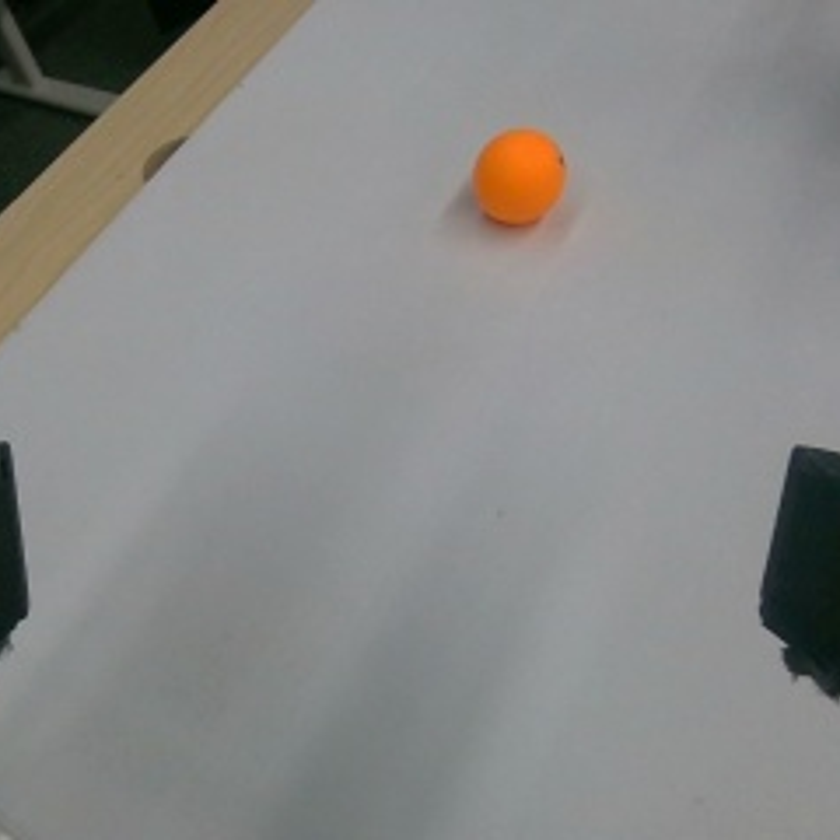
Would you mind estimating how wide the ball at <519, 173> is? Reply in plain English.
The estimated width of the ball at <519, 173> is 3.9 centimetres.
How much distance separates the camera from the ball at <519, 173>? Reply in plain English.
The ball at <519, 173> has a depth from the camera of 32.5 centimetres.
